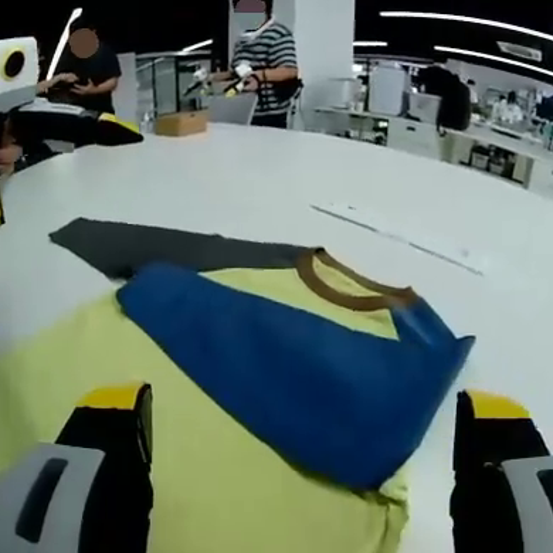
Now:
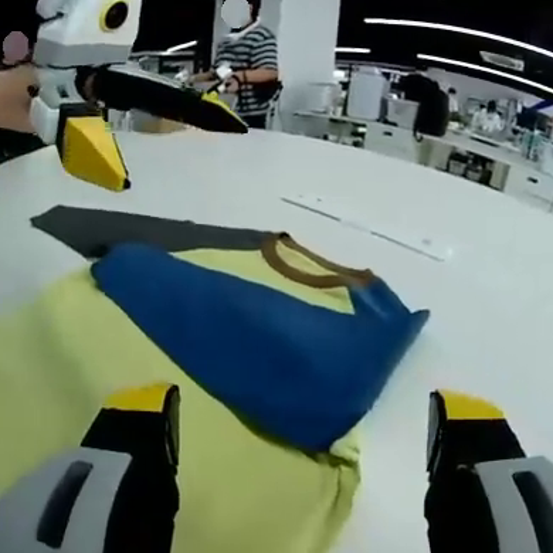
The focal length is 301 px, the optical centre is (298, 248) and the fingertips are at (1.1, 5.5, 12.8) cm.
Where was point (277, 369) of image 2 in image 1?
[322, 407]
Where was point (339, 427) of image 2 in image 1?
[387, 466]
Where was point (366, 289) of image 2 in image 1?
[409, 311]
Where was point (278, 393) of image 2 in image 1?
[325, 433]
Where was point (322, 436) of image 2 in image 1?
[371, 475]
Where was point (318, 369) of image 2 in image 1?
[366, 406]
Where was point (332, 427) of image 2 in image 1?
[381, 466]
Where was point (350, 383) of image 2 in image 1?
[398, 417]
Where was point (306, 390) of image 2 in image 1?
[355, 430]
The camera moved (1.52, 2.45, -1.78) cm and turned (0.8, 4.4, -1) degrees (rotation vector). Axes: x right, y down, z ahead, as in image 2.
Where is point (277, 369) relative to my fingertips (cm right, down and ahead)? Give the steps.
Same point in image 1: (322, 407)
Lens distortion: too large to triangulate
Depth ≈ 19.6 cm
Right of the camera ≈ -1.5 cm
Down from the camera ≈ 8.4 cm
From the fingertips = (right, down, depth) − fingertips = (-1.5, 8.4, 19.6) − (1.1, 5.5, 12.8) = (-2.6, 2.9, 6.8) cm
Between the fingers? no
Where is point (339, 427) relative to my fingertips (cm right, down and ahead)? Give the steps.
Same point in image 1: (387, 466)
Lens distortion: too large to triangulate
Depth ≈ 15.7 cm
Right of the camera ≈ 2.4 cm
Down from the camera ≈ 10.8 cm
From the fingertips = (right, down, depth) − fingertips = (2.4, 10.8, 15.7) − (1.1, 5.5, 12.8) = (1.3, 5.3, 2.9) cm
Between the fingers? no
